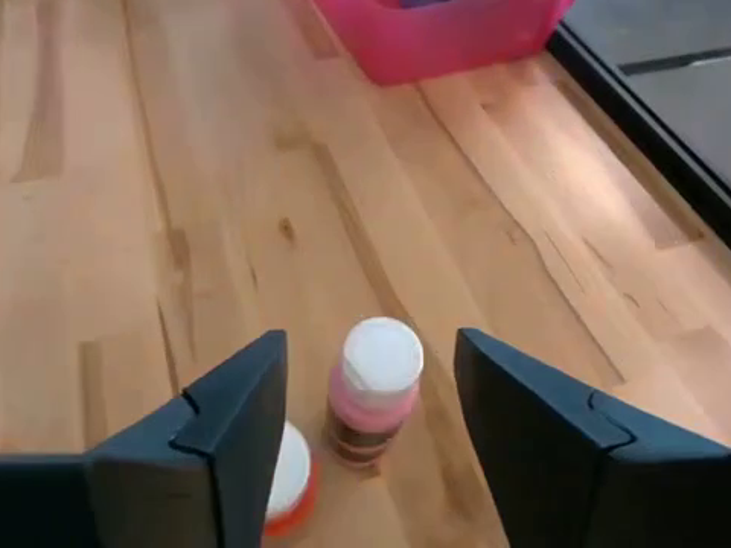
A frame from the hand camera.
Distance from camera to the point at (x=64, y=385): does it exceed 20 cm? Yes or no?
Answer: Yes.
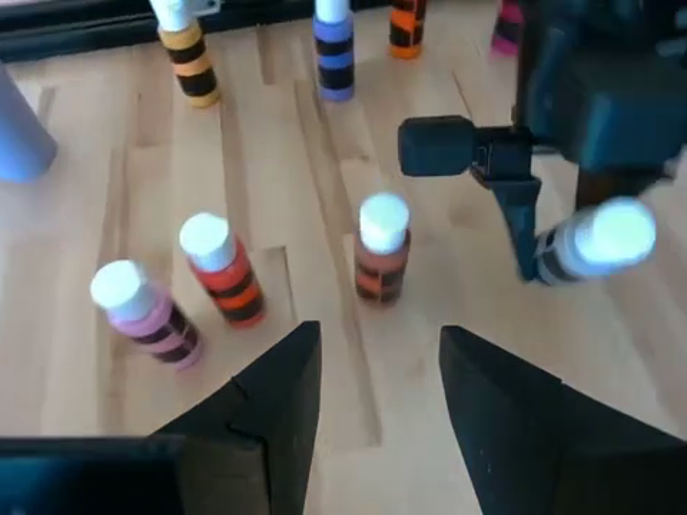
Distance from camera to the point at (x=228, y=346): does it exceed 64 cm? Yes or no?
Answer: No.
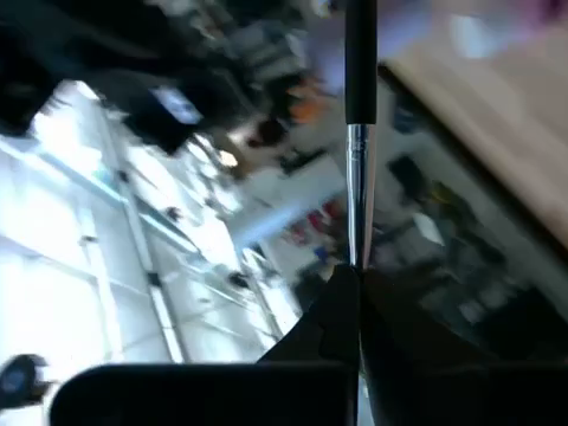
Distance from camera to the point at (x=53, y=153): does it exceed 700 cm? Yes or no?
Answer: No.
